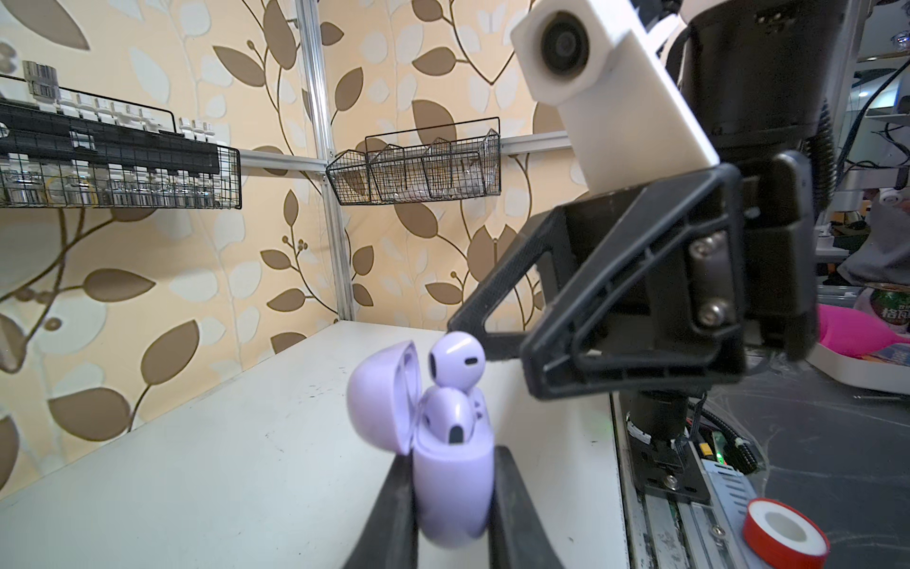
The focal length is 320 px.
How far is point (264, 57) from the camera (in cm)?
70.9
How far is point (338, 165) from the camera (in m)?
0.807
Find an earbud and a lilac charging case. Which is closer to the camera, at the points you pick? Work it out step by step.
Earbud: at (456, 354), depth ≈ 9.6 cm
Lilac charging case: at (453, 469), depth ≈ 7.2 cm
Comparison: 7.2 < 9.6
Closer to the camera: lilac charging case
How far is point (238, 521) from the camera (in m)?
0.341
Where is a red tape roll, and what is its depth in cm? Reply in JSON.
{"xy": [782, 534], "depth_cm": 26.7}
